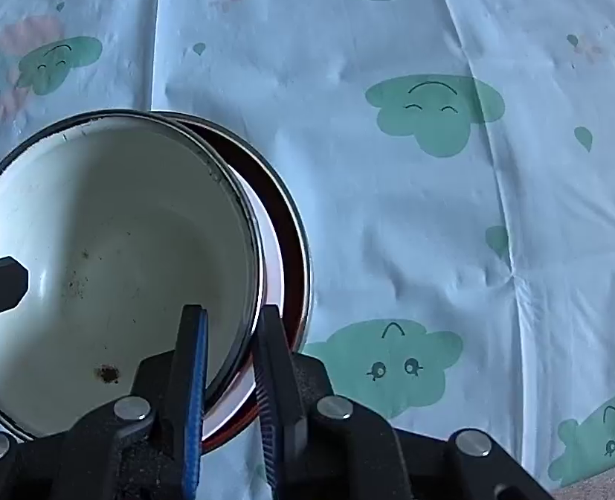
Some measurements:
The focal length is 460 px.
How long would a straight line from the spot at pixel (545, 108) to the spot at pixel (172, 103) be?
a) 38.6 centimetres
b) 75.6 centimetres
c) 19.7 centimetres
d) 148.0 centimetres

c

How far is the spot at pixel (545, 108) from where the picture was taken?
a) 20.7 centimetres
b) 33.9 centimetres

a

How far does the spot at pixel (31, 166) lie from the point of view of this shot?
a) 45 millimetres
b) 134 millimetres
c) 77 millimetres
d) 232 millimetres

b

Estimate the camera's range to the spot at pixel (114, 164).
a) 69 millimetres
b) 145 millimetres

b

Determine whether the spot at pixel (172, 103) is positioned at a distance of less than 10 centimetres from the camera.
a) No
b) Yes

a

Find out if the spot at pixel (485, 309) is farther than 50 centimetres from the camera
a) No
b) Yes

a

